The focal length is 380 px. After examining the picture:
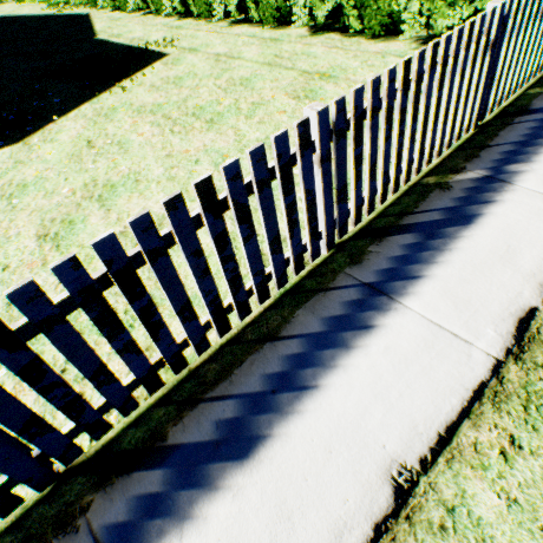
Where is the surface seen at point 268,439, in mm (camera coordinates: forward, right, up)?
(2226, -18, -946)

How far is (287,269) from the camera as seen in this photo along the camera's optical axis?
10.6ft

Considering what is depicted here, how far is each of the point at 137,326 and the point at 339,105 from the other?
225cm

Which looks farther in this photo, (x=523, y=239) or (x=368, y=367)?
(x=523, y=239)

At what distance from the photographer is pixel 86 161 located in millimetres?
5241

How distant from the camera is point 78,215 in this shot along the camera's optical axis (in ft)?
14.1

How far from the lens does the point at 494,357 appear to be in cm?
235

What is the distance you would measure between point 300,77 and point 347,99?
135cm

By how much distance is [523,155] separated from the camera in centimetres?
367

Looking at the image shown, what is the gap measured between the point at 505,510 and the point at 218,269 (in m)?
2.44

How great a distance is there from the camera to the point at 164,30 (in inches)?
406

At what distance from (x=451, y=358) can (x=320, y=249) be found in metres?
1.26

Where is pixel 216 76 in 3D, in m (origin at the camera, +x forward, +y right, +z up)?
(6.92, -1.05, 3.73)

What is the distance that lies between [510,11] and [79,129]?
6098mm

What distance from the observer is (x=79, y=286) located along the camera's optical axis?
1.79m

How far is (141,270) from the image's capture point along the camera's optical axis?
3.50 metres

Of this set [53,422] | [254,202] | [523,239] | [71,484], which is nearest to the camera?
[71,484]

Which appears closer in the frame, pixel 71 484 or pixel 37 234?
pixel 71 484

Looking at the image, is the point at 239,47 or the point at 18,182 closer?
the point at 18,182

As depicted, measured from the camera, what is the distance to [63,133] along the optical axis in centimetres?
607

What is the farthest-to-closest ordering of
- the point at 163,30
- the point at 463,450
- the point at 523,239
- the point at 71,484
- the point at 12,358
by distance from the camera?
the point at 163,30 → the point at 523,239 → the point at 71,484 → the point at 463,450 → the point at 12,358

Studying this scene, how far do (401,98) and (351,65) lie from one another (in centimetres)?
401

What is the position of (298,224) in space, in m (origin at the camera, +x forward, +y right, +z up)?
(2.76, 0.19, 0.35)
